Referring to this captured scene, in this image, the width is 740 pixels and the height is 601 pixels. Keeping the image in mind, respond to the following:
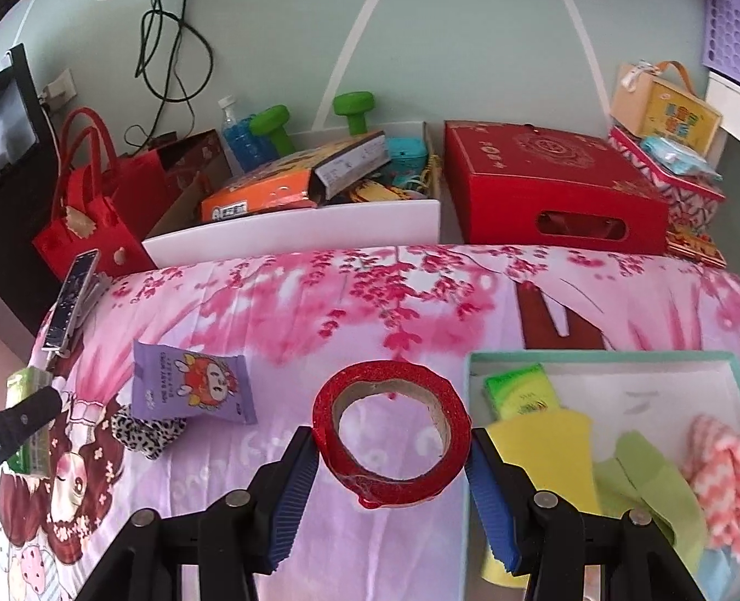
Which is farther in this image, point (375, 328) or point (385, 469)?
point (375, 328)

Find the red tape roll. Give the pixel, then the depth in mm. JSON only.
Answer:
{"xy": [393, 433], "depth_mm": 225}

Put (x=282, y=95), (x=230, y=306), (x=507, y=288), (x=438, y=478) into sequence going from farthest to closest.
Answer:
1. (x=282, y=95)
2. (x=230, y=306)
3. (x=507, y=288)
4. (x=438, y=478)

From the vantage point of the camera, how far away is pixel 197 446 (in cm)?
23.0

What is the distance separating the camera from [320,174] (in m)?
0.35

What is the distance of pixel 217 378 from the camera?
24.1 centimetres

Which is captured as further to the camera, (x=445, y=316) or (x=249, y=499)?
(x=445, y=316)

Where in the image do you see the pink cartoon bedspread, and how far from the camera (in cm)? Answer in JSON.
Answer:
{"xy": [381, 309], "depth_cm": 30.5}

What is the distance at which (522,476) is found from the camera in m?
0.08

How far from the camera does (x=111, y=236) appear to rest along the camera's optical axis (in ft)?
1.36

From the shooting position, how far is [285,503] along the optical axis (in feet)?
0.25

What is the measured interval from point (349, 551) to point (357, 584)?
0.02 m

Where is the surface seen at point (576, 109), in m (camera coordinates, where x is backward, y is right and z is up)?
(-0.490, 0.389, 0.392)

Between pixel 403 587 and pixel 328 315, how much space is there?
232 millimetres

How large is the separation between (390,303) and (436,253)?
8.6cm

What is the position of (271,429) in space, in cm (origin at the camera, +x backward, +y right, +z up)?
(-23.7, -7.7, -9.7)

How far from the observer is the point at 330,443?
0.348 ft

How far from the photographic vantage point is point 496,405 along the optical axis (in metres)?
0.21

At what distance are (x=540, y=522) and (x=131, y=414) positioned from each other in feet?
0.77
